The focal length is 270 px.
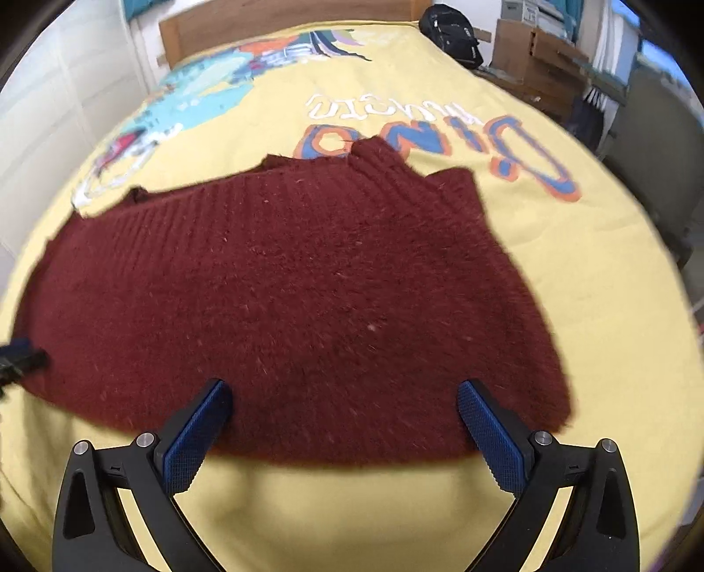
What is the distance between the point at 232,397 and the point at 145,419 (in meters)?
0.060

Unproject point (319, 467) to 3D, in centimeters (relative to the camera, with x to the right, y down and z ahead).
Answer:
(-1.4, 8.6, 12.1)

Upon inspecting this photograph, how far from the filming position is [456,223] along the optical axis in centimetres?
15.7

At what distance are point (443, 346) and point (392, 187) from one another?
11.5 cm

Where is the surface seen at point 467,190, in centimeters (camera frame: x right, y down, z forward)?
(8.8, -8.1, 17.5)

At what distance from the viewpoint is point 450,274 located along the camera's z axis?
14.2cm

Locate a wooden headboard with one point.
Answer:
[263,26]

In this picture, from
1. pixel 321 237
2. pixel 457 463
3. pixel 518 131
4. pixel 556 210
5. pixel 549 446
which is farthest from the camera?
pixel 518 131

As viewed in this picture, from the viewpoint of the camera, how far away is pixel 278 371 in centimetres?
12.0

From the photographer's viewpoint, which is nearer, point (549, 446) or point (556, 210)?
point (549, 446)

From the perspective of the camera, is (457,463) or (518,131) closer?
(457,463)

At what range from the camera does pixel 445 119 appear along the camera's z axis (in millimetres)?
304

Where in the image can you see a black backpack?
(453,31)

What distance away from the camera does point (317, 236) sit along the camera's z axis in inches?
6.19

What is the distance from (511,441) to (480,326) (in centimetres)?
7.3

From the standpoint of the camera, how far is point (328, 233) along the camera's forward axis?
0.158 meters

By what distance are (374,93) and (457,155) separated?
0.255 m

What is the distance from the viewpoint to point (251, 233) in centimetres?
16.0

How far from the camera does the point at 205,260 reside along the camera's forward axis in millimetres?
151
